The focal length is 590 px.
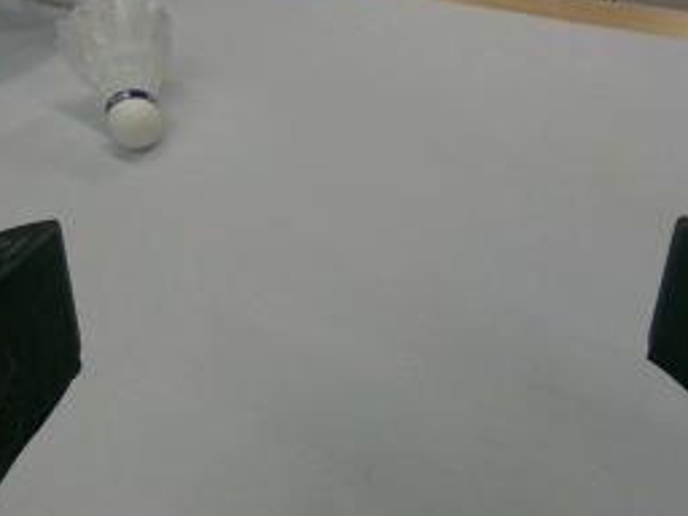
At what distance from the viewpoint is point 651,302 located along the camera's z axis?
213mm

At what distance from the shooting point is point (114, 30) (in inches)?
11.44

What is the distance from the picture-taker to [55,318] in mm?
79

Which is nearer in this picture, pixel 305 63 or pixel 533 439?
pixel 533 439

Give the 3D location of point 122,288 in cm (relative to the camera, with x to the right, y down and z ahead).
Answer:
(-8.7, 1.2, 22.6)

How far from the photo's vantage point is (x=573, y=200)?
256mm

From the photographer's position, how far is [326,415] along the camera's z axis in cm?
18.5

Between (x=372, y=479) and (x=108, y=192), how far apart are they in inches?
7.18

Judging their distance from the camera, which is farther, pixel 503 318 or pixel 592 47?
pixel 592 47

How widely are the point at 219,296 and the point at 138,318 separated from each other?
3.1 centimetres

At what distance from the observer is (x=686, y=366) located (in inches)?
3.40

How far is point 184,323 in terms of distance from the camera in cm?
21.3

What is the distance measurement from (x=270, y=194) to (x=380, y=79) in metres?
0.12

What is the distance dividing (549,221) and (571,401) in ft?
0.28

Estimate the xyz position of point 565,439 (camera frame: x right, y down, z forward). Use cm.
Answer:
(6.6, 5.4, 17.7)

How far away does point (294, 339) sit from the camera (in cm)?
20.7

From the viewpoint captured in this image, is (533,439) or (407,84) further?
(407,84)

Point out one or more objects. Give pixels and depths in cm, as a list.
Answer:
- shuttlecock [122, 60]: 28.8 cm
